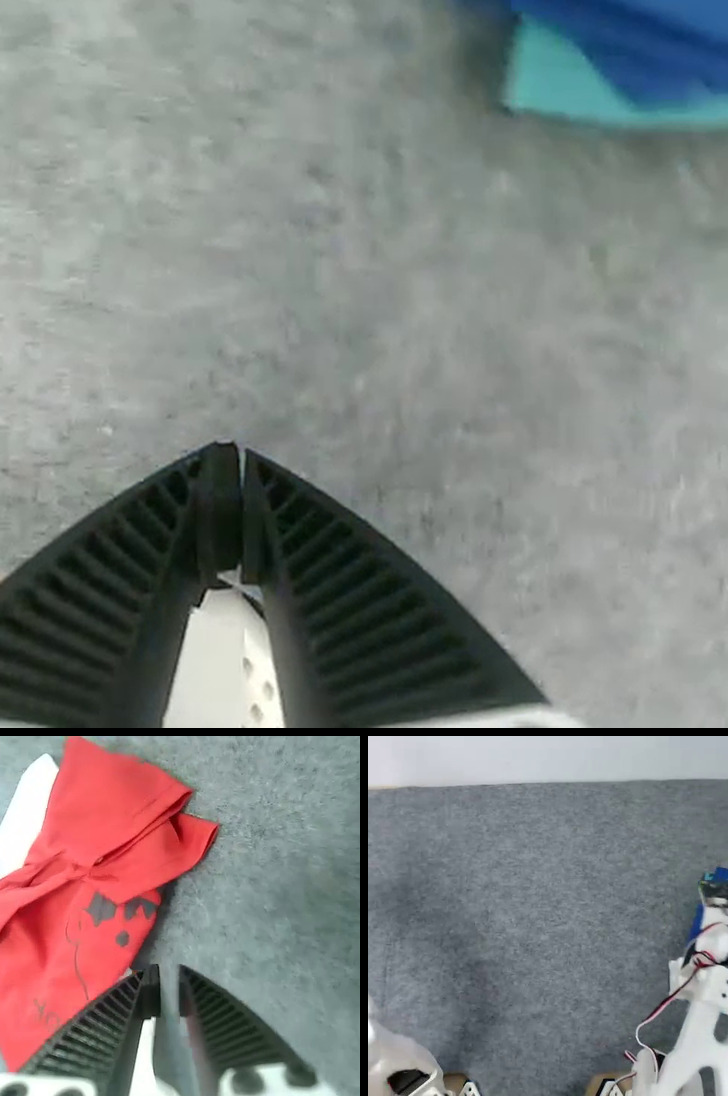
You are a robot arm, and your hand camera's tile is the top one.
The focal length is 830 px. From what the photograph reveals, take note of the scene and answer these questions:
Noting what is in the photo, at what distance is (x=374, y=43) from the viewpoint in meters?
0.195

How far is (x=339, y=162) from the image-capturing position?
204mm

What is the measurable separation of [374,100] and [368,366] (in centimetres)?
6.9

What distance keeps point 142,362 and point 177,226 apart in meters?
0.038

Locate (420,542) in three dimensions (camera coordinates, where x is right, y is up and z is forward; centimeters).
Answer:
(1.6, -5.2, 24.5)

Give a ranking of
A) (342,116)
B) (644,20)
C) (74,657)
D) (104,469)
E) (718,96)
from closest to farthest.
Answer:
(74,657) < (644,20) < (718,96) < (342,116) < (104,469)

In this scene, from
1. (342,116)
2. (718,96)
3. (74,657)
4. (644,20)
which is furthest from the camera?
(342,116)

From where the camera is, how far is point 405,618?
96mm

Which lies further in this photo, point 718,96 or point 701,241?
point 701,241

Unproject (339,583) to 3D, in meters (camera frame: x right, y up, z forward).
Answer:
(-0.003, -0.027, 0.102)

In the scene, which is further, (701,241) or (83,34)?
(701,241)

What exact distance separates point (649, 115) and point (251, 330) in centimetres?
10.7

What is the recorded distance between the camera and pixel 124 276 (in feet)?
0.685

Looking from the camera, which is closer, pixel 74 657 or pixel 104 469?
pixel 74 657

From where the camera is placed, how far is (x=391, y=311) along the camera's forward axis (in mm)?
219

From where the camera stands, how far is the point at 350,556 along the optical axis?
4.30 inches

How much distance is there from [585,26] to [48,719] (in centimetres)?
14.9

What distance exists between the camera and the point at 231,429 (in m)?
0.226

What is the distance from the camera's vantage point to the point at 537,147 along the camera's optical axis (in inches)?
8.17

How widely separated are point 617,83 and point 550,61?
0.014 meters

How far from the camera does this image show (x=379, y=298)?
0.713 ft

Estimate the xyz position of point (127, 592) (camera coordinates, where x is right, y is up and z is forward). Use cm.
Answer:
(-2.8, -2.7, 9.7)

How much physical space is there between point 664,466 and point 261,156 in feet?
0.462
